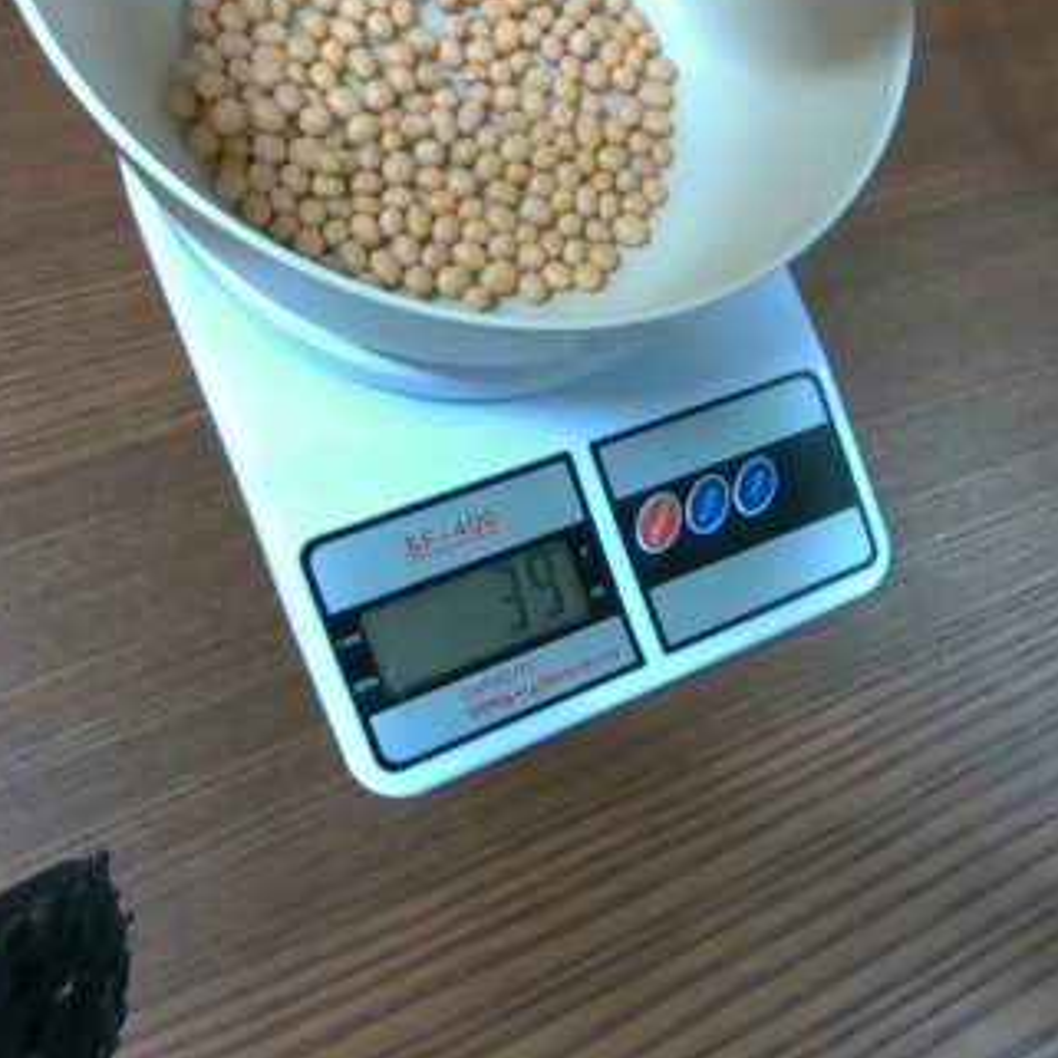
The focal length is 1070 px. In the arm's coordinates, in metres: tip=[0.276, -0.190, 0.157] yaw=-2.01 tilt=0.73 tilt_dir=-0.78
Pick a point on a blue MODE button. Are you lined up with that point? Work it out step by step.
Blue MODE button: at (756, 476)
Where the gripper would land if lowered straight down: (436, 842)
Error right in the image ~ 0.076 m
Error up in the image ~ 0.092 m
Image right, in the arm's axes = (cos(yaw), sin(yaw)) = (cos(-2.01), sin(-2.01)) = (-0.425, -0.905)
Image up, in the arm's axes = (-sin(yaw), cos(yaw)) = (0.905, -0.425)
Move = error right * image right + error up * image up = 0.076 * (-0.425, -0.905) + 0.092 * (0.905, -0.425) = (0.051, -0.108) m
New position = tip + move = (0.276, -0.190) + (0.051, -0.108) = (0.327, -0.298) m
Length of the move = sqrt(0.051**2 + (-0.108)**2) = 0.119 m
Lined up (within 0.02 m)? 0.119 >= 0.02, so no
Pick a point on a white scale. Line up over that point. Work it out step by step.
White scale: at (535, 548)
Where the gripper would land if lowered straight down: (436, 842)
Error right in the image ~ 0.019 m
Error up in the image ~ 0.068 m
Image right, in the arm's axes = (cos(yaw), sin(yaw)) = (cos(-2.01), sin(-2.01)) = (-0.425, -0.905)
Image up, in the arm's axes = (-sin(yaw), cos(yaw)) = (0.905, -0.425)
Move = error right * image right + error up * image up = 0.019 * (-0.425, -0.905) + 0.068 * (0.905, -0.425) = (0.053, -0.046) m
New position = tip + move = (0.276, -0.190) + (0.053, -0.046) = (0.329, -0.236) m
Length of the move = sqrt(0.053**2 + (-0.046)**2) = 0.070 m
Lined up before moving (within 0.02 m)? 0.070 >= 0.02, so no
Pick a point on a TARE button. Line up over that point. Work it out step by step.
TARE button: at (660, 512)
Where the gripper would land if lowered straight down: (436, 842)
Error right in the image ~ 0.050 m
Error up in the image ~ 0.080 m
Image right, in the arm's axes = (cos(yaw), sin(yaw)) = (cos(-2.01), sin(-2.01)) = (-0.425, -0.905)
Image up, in the arm's axes = (-sin(yaw), cos(yaw)) = (0.905, -0.425)
Move = error right * image right + error up * image up = 0.050 * (-0.425, -0.905) + 0.080 * (0.905, -0.425) = (0.051, -0.079) m
New position = tip + move = (0.276, -0.190) + (0.051, -0.079) = (0.327, -0.269) m
Length of the move = sqrt(0.051**2 + (-0.079)**2) = 0.094 m
Lined up before moving (within 0.02 m)? 0.094 >= 0.02, so no
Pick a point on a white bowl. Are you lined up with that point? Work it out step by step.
White bowl: at (786, 24)
Where the gripper would land if lowered straight down: (436, 842)
Error right in the image ~ 0.063 m
Error up in the image ~ 0.182 m
Image right, in the arm's axes = (cos(yaw), sin(yaw)) = (cos(-2.01), sin(-2.01)) = (-0.425, -0.905)
Image up, in the arm's axes = (-sin(yaw), cos(yaw)) = (0.905, -0.425)
Move = error right * image right + error up * image up = 0.063 * (-0.425, -0.905) + 0.182 * (0.905, -0.425) = (0.138, -0.134) m
New position = tip + move = (0.276, -0.190) + (0.138, -0.134) = (0.414, -0.324) m
Length of the move = sqrt(0.138**2 + (-0.134)**2) = 0.192 m
Lined up (within 0.02 m)? 0.192 >= 0.02, so no
